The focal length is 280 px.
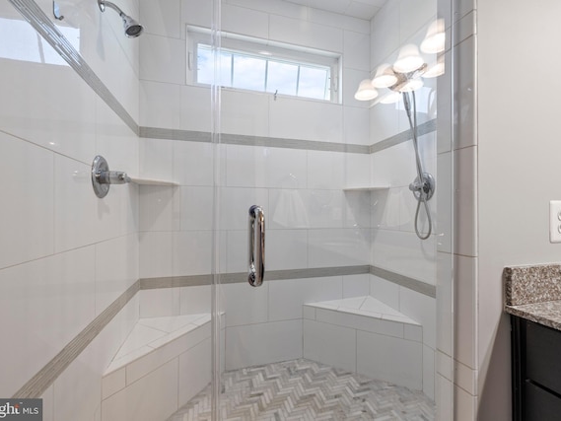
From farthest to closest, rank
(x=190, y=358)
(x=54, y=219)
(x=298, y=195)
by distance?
1. (x=298, y=195)
2. (x=190, y=358)
3. (x=54, y=219)

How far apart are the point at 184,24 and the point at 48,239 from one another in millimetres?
1391

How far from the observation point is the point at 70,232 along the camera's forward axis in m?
0.90

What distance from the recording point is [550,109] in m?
0.91

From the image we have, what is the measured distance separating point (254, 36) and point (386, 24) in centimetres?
84

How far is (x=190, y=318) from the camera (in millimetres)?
1529

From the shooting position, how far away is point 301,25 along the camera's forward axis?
174 cm

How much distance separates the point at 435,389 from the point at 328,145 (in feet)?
4.46

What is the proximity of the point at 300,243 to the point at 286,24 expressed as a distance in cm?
135

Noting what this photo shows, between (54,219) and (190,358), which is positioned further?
(190,358)

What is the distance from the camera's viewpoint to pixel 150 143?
1.59m

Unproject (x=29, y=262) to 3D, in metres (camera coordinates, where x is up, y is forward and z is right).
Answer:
(-0.12, 0.68, -0.60)

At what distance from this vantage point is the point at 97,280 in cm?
110

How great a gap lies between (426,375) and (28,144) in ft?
5.67

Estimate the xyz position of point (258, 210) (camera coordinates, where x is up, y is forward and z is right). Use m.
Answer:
(0.00, 1.28, -0.10)

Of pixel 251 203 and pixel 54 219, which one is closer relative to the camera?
pixel 54 219

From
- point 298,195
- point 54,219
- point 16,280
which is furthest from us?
point 298,195

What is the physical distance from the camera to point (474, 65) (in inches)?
33.8

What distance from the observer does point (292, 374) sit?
1531 millimetres

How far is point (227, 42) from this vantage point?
5.15 ft

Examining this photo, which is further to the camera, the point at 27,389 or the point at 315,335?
the point at 315,335

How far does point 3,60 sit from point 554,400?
1566mm

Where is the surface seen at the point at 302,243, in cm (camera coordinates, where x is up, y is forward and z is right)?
(-20, 171, 14)
